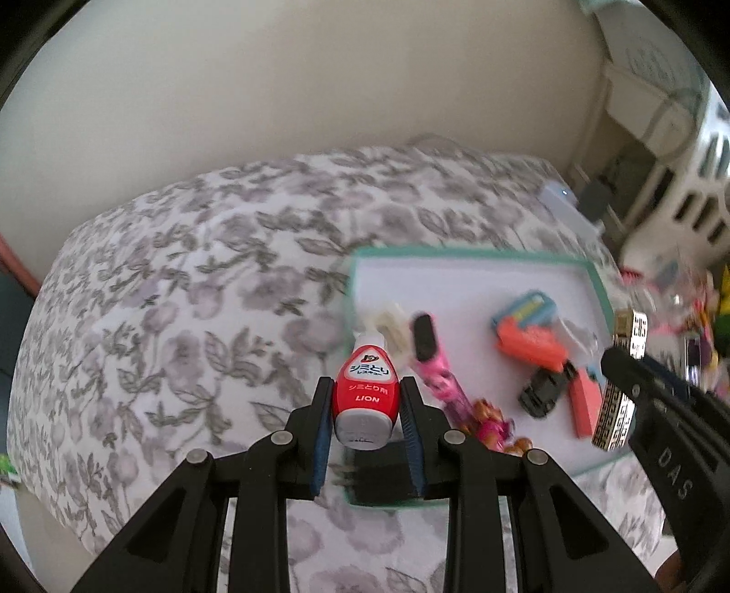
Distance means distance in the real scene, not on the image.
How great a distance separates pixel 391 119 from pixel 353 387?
48.5 cm

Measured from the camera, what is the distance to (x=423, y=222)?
0.330 meters

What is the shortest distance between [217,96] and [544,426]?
0.669 meters

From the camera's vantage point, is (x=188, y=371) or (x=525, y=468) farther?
(x=188, y=371)

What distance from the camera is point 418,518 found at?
0.596 ft

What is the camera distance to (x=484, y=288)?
279 mm

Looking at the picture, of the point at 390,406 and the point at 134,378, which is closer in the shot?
the point at 390,406

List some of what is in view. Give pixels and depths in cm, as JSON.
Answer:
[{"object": "teal-rimmed white tray", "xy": [456, 253], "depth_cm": 27.7}, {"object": "black toy car", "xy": [543, 390], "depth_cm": 19.7}, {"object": "floral cloth", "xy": [205, 283], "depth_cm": 30.9}]

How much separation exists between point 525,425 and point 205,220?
0.489 m

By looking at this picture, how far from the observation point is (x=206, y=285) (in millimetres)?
307

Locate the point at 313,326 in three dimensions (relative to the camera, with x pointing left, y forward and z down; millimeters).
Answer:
(49, 273, 13)

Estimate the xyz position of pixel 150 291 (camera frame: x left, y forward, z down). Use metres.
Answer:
(0.295, 0.305, -0.030)

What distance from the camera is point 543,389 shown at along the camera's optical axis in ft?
0.650

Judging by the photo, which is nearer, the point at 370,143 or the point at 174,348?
the point at 174,348

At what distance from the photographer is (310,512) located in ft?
0.617

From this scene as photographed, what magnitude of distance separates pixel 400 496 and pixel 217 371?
8.16 inches

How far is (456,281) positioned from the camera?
11.22 inches

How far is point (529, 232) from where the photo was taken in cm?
32.2
